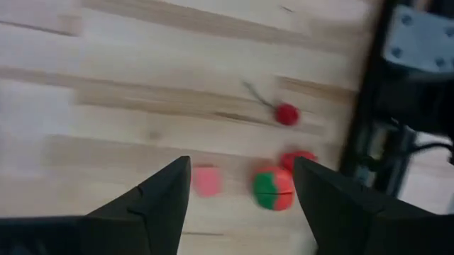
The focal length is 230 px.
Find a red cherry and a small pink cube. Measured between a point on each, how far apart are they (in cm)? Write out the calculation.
Red cherry: at (287, 112), depth: about 23.5 cm
Small pink cube: at (207, 183), depth: about 23.9 cm
Difference across the image: about 11.0 cm
Depth difference = 23.9 - 23.5 = 0.4 cm
Straight-line distance = sqrt(difference across the image^2 + depth difference^2) = sqrt(11.0^2 + 0.4^2) = 11.0 cm
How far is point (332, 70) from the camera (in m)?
0.24
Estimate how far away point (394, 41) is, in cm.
22.4
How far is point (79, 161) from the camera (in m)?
0.21
